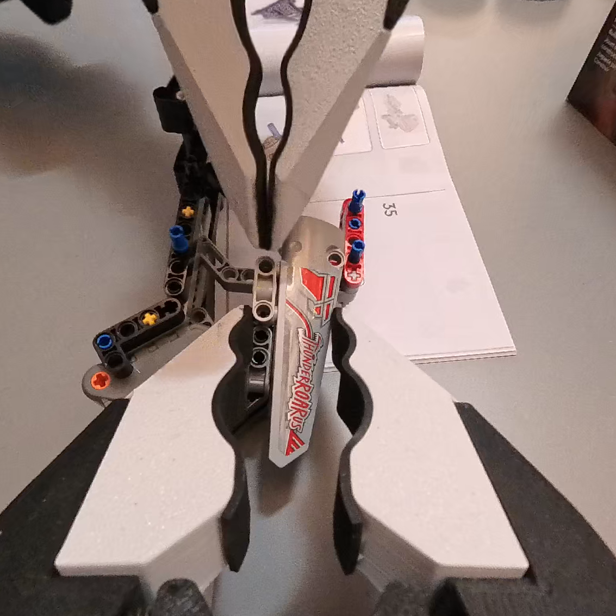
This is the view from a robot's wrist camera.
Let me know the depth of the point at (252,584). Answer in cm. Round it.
14 cm
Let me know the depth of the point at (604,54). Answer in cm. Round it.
26 cm
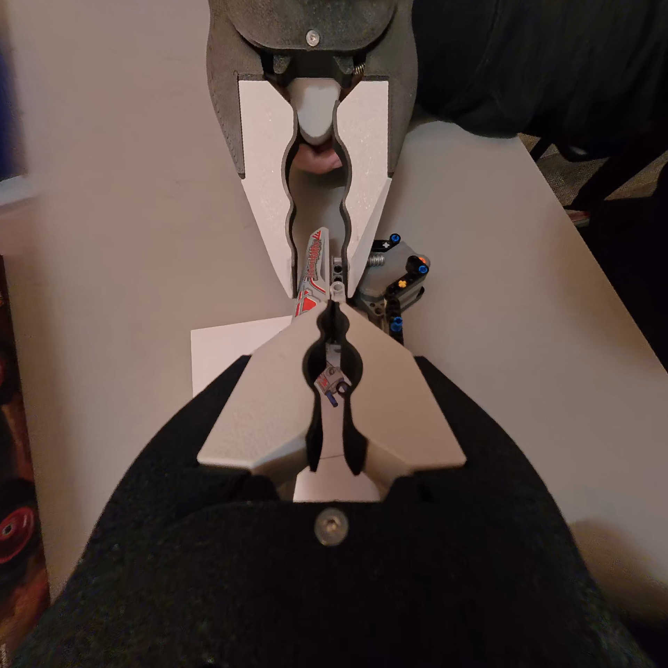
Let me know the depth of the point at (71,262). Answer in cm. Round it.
21 cm
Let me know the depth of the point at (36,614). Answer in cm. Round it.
16 cm
